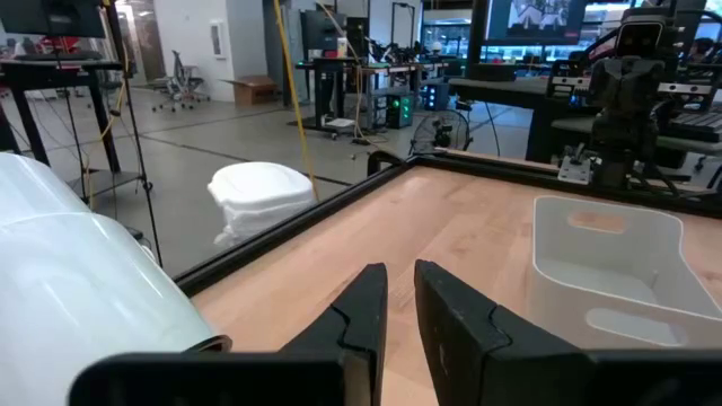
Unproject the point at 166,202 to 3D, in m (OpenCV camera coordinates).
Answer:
(-1.462, -0.034, 2.696)

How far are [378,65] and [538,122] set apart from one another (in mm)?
3756

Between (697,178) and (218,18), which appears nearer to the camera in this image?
(697,178)

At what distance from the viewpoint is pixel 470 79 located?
128.7 cm

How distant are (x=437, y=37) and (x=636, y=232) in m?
5.083

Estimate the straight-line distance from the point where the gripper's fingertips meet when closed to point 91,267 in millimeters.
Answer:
147

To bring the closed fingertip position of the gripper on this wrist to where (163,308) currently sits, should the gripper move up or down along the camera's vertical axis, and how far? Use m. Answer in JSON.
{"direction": "down", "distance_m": 0.030}

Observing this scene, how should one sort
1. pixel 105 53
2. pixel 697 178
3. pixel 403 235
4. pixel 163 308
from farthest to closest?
pixel 105 53 → pixel 697 178 → pixel 403 235 → pixel 163 308

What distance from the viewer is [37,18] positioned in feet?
7.398

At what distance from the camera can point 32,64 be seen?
2.206 m

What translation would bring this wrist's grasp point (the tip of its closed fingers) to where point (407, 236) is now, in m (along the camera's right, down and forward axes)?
(0.051, 0.021, 0.396)

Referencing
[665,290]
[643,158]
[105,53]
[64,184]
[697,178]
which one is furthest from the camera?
[105,53]

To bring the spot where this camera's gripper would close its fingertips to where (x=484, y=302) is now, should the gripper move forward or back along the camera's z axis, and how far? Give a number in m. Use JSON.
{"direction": "back", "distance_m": 0.034}

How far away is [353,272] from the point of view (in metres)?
0.423

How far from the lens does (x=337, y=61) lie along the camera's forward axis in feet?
14.279

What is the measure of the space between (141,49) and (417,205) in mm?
6929

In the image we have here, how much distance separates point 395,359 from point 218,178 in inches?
49.65

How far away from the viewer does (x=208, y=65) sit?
19.732 feet

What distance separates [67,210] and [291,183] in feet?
3.877

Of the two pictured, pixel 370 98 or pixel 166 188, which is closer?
pixel 166 188

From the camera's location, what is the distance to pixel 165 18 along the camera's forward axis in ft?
19.217

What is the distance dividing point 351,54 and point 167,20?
355.9 cm

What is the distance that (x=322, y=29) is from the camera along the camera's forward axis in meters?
4.523

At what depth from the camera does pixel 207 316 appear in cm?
34.9

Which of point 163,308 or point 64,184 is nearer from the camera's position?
point 163,308

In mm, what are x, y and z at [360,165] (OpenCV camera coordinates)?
(-32, -405, 3559)

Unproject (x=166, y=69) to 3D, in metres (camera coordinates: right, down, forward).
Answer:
(-3.339, -2.330, 6.138)
